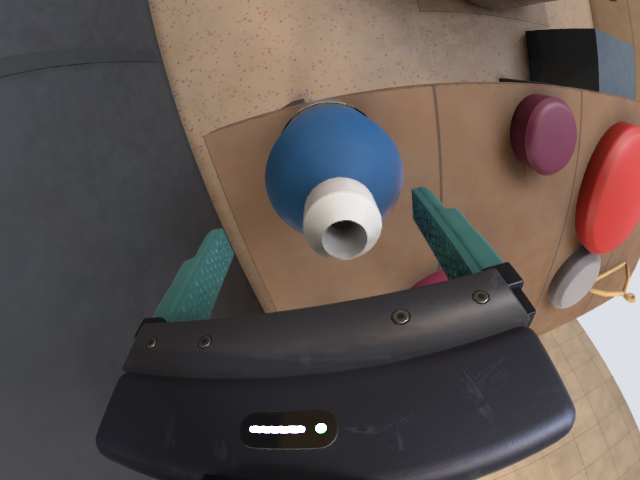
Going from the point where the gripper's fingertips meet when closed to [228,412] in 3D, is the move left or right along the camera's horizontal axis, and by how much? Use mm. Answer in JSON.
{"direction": "left", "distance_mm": 17}

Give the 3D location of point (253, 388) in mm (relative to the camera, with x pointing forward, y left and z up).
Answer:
(49, 14, -31)

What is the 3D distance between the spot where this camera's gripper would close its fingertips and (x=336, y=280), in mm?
224

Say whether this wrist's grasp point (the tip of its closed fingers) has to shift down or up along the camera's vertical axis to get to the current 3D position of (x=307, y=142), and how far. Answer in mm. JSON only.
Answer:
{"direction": "up", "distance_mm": 35}

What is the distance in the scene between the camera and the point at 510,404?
0.107ft

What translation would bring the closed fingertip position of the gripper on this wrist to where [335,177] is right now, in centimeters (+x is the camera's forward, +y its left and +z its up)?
(-4.4, -0.8, 1.6)

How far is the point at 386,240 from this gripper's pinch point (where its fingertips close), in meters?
0.20

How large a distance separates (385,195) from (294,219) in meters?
0.05

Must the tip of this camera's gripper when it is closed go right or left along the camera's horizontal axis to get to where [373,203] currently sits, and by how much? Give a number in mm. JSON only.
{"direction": "right", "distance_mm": 21}

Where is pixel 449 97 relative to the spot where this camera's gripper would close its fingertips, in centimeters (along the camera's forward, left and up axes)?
(8.0, -13.9, 14.1)

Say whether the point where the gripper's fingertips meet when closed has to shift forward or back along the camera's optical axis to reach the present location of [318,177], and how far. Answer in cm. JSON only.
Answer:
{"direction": "back", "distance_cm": 4.2}

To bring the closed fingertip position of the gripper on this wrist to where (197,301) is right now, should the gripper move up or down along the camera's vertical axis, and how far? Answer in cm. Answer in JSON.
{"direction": "down", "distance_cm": 3.8}

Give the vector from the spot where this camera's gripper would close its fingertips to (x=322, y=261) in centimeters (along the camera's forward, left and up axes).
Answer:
(19.4, -0.5, -3.8)

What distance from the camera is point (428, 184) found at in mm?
288

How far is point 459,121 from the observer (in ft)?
0.81

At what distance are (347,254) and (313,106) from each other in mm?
122

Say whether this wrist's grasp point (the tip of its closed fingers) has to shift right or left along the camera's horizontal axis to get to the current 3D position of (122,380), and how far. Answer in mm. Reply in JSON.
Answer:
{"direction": "left", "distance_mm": 53}

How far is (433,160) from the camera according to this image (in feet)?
0.89

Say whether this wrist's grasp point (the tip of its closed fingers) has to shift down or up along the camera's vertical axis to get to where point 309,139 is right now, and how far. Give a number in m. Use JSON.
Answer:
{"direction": "up", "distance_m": 0.036}

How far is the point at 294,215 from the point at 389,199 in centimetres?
4.9
